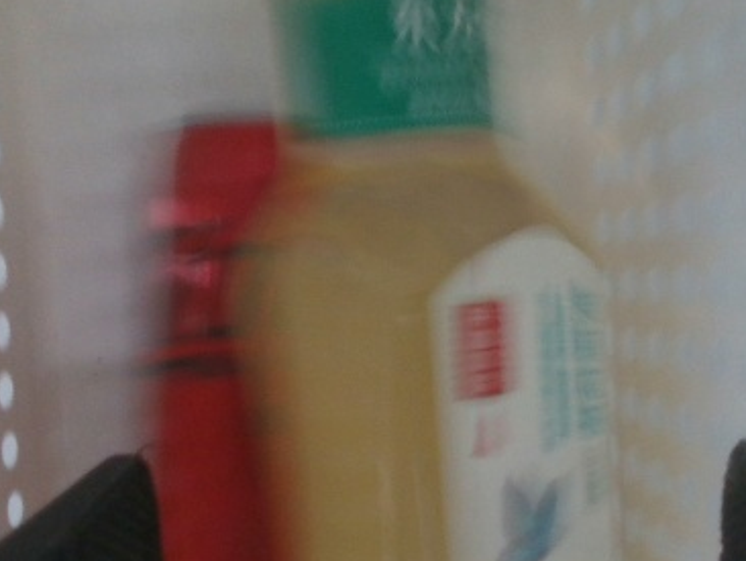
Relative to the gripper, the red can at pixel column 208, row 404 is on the left.
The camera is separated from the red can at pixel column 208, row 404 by 9 inches.
